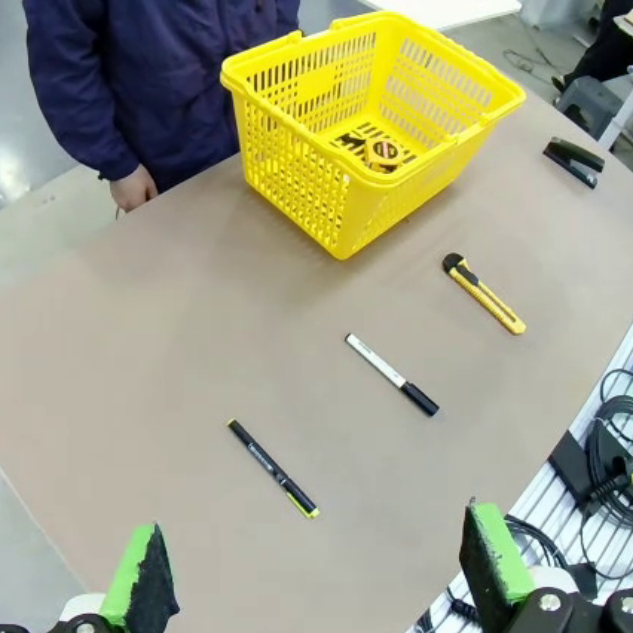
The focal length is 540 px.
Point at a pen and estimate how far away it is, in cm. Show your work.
Location: (272, 467)
Edges: (229, 421), (316, 517)
Apparent size = √((316 − 229)² + (517 − 421)²) = 130 px
Physical size ≈ 13.5 cm
Depth = focal length × physical size / apparent size = 540 × 13.5 / 130 = 56.1 cm
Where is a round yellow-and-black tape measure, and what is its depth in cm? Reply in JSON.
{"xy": [375, 146], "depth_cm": 77.5}
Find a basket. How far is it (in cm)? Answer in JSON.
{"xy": [459, 104], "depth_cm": 70.1}
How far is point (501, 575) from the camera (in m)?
0.10
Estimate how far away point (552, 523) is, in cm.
70.7
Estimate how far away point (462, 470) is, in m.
0.57
